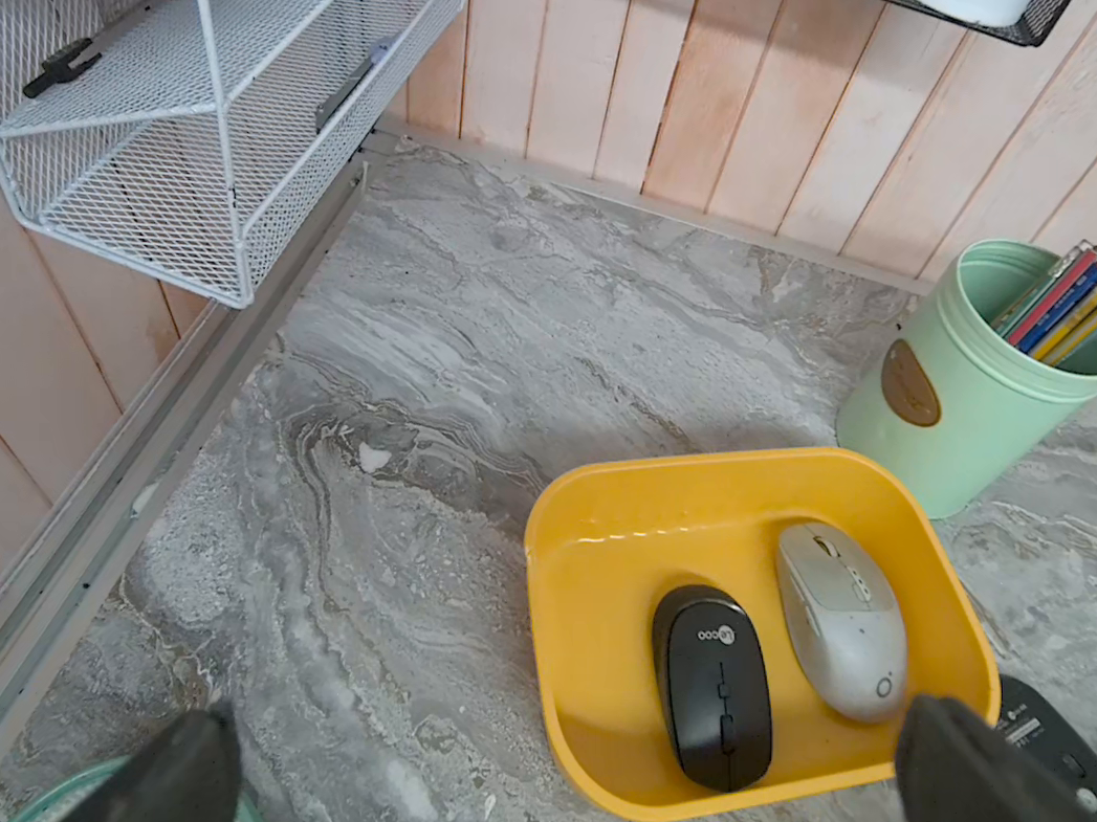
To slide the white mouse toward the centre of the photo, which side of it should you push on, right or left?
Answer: right
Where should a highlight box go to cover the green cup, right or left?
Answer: right
